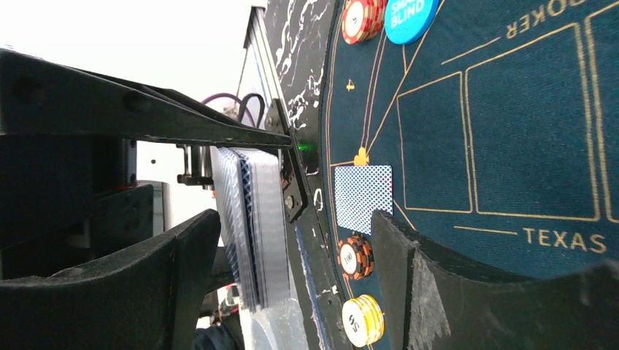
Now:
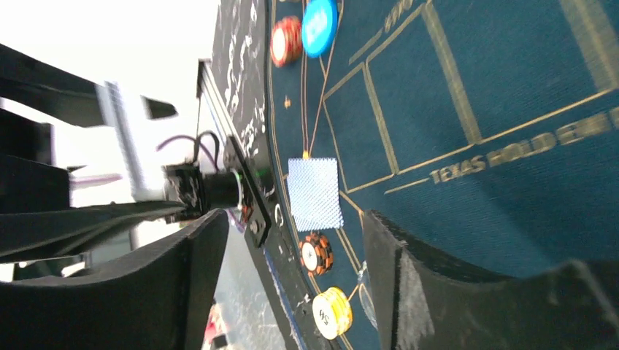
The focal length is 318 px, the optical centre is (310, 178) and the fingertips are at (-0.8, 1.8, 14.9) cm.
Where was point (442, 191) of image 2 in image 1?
[533, 254]
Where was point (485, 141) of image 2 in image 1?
[618, 222]
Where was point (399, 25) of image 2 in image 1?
[530, 38]
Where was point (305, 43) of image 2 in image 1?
[387, 24]
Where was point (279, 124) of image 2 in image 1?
[336, 106]
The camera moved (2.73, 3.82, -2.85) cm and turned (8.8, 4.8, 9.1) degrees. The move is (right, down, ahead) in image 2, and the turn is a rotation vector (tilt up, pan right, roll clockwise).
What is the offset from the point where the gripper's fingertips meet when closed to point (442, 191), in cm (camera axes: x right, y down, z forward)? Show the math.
In image 1: (533, 254)
Lens distortion: small
Without the rotation = (533, 254) rotated by (-8.8, -4.8, -9.1) degrees = (516, 267)
Disparity in y = 267 − 191 = 76 px
Pixels from centre = 267 − 178 = 89 px
Depth = (focal length × move down − pixels from centre × move ahead) / disparity = (318 × 3.82 − 89 × (-2.85)) / 76 = (1214.76 − (-253.65)) / 76 = 1468.41 / 76 = 19.3 cm
Right of the camera = (x − centre x) × depth / focal length = (442 − 310) × 19.3 / 318 = 8.0 cm
Down from the camera = (y − centre y) × depth / focal length = (191 − 178) × 19.3 / 318 = 0.8 cm
From the fingertips = (right, down, depth) − fingertips = (8.0, 0.8, 19.3) − (-0.8, 1.8, 14.9) = (8.8, -1.0, 4.4) cm
If I closed now, would that point be between the fingertips? no
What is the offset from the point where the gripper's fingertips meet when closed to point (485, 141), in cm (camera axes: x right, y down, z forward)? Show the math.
In image 1: (618, 222)
Lens distortion: small
Without the rotation = (618, 222) rotated by (-8.8, -4.8, -9.1) degrees = (582, 222)
Disparity in x = 582 − 485 = 97 px
Pixels from centre = 582 − 310 = 272 px
Depth = (focal length × move right − pixels from centre × move ahead) / disparity = (318 × 2.73 − 272 × (-2.85)) / 97 = (868.14 − (-775.2)) / 97 = 1643.34 / 97 = 16.9 cm
Right of the camera = (x − centre x) × depth / focal length = (485 − 310) × 16.9 / 318 = 9.3 cm
Down from the camera = (y − centre y) × depth / focal length = (141 − 178) × 16.9 / 318 = -2.0 cm
From the fingertips = (right, down, depth) − fingertips = (9.3, -2.0, 16.9) − (-0.8, 1.8, 14.9) = (10.1, -3.8, 2.0) cm
If I closed now, would that point be between the fingertips? no
